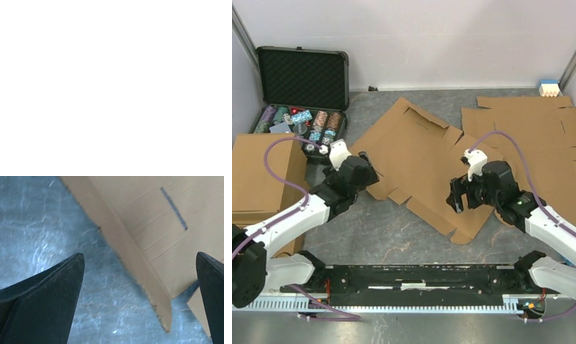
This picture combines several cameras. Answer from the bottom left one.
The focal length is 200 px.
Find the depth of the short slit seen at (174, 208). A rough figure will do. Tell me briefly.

Depth: 24 cm.

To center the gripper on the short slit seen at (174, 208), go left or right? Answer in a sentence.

I'd say right.

